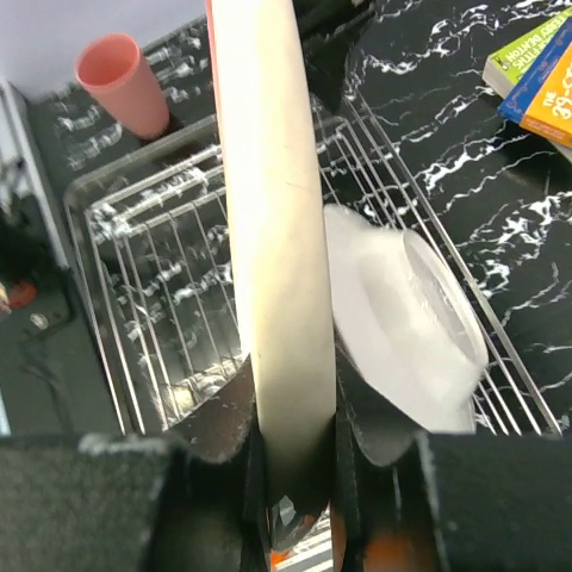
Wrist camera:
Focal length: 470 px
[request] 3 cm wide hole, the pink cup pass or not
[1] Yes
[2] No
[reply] 2
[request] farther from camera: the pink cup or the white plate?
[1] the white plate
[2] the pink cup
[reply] 2
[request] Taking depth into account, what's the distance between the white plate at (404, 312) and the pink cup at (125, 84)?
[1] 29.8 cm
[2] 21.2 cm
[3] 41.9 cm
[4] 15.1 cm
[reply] 3
